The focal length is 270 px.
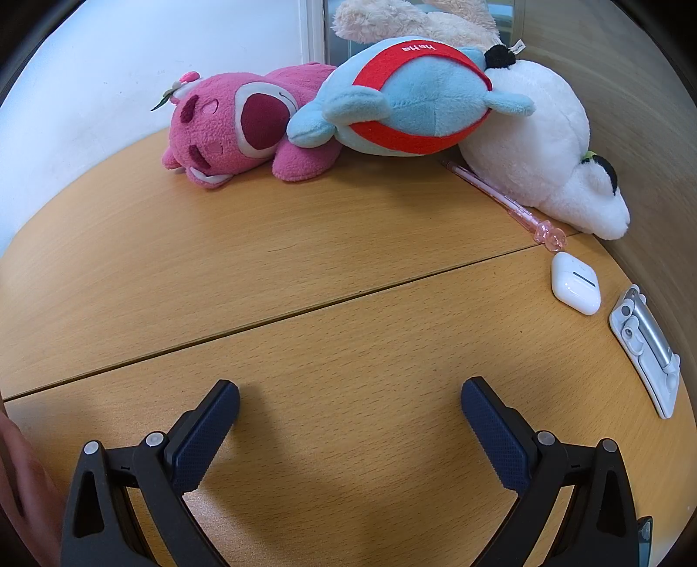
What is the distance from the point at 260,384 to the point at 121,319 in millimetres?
104

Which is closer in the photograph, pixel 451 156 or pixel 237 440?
pixel 237 440

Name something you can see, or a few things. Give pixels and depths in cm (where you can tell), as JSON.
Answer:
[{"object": "white earbud case", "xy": [575, 284], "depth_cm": 10.9}, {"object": "beige partition", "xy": [645, 131]}, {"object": "white plush", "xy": [549, 148], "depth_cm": 11.2}, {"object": "pink pen", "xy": [501, 199], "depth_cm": 16.2}, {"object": "pink plush bear", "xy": [235, 131], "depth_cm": 16.6}]

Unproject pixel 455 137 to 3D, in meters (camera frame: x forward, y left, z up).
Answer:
(0.122, -0.060, 0.094)

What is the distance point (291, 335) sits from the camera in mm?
111

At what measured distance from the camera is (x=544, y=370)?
0.317 ft

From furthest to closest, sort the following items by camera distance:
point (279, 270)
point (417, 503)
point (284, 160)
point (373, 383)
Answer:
point (284, 160), point (279, 270), point (373, 383), point (417, 503)

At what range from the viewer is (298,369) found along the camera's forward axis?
102 millimetres

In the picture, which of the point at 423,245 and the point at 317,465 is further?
the point at 423,245

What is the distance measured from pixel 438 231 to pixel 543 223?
78mm

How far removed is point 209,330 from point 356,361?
6.9cm

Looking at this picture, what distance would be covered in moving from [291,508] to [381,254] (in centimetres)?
12.2

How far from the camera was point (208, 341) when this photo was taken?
0.109 meters

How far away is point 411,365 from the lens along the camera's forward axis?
102 millimetres

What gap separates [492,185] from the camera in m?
0.174

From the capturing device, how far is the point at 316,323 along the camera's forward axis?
114 millimetres

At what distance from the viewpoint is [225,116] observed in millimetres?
152

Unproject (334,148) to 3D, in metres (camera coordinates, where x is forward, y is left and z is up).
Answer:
(0.193, 0.011, 0.126)
